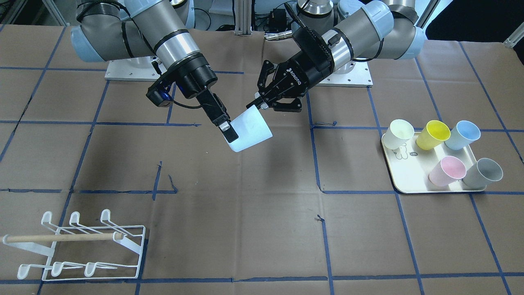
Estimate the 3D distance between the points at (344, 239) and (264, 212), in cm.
23.5
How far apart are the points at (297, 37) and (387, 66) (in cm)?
79.6
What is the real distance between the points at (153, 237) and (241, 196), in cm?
26.2
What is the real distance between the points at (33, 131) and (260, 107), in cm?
81.9
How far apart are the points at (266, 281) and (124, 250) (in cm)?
38.3
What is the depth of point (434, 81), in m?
1.119
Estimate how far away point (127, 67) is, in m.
1.056
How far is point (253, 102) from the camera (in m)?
0.582
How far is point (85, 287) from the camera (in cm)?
70.9
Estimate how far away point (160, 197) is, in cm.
83.5
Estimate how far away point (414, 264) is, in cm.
77.5
